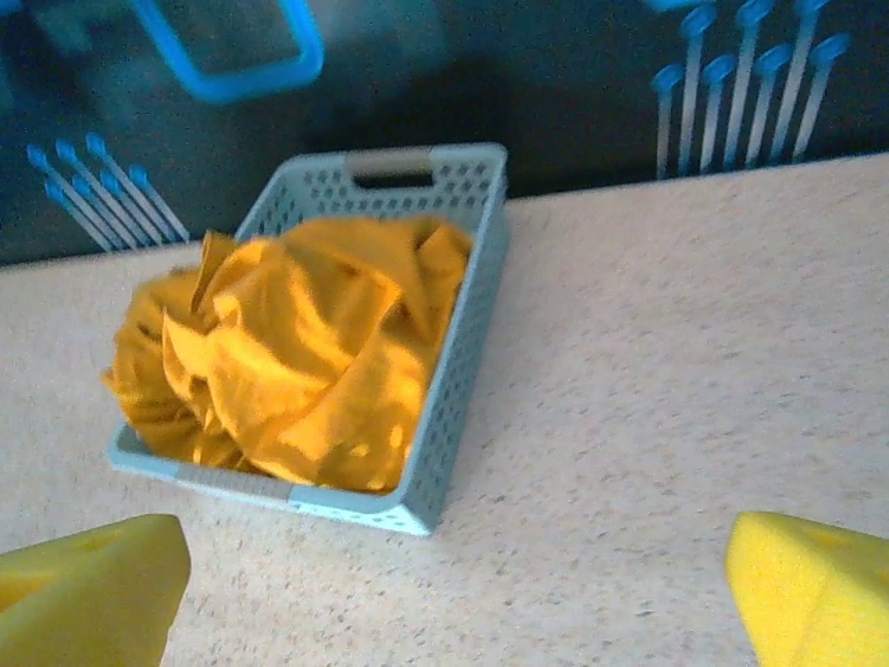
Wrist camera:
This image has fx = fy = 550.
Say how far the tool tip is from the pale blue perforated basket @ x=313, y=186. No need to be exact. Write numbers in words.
Four hundred fifty millimetres
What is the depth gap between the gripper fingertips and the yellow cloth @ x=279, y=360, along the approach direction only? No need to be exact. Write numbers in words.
Two hundred three millimetres
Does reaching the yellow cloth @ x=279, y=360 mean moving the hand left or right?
Left
